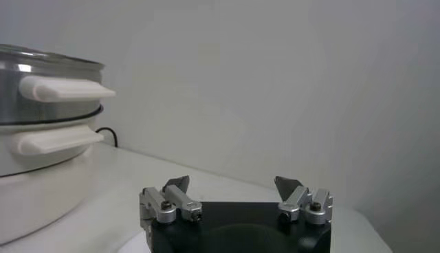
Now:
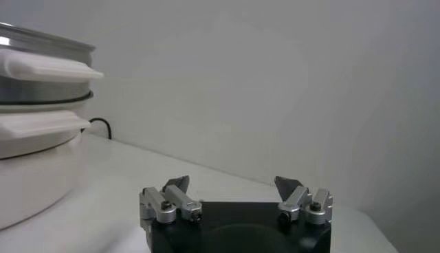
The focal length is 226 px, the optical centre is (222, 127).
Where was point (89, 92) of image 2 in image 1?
[100, 106]
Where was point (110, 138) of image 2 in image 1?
[116, 146]
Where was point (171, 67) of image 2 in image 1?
[173, 78]
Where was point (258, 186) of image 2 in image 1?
[259, 189]
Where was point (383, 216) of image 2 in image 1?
[379, 216]
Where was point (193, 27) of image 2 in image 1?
[194, 40]
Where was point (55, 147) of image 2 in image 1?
[71, 159]
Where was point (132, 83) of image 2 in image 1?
[136, 93]
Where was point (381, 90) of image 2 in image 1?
[372, 96]
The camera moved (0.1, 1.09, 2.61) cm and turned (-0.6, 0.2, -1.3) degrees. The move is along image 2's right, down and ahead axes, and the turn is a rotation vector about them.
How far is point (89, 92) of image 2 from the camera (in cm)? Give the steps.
Same point in image 1: (100, 106)
Lens distortion: small
Corrected for the turn = (100, 106) rotated by (0.6, -0.2, 1.3) degrees = (99, 101)
Parallax in x = 99 − 89 = 10 px
Pixels from centre = 99 − 222 = -123 px
Depth = (focal length × move right − pixels from centre × move ahead) ÷ parallax = (226 × 0.1 − (-123) × 2.61) ÷ 10 = (22.6 − (-321.03)) ÷ 10 = 343.63 ÷ 10 = 34.4 cm
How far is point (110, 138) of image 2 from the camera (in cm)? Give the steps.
Same point in image 1: (116, 146)
Lens distortion: small
Corrected for the turn = (116, 146) rotated by (0.6, -0.2, 1.3) degrees = (115, 141)
Parallax in x = 115 − 110 = 5 px, too small to triangulate
Depth ≈ 59.3 cm
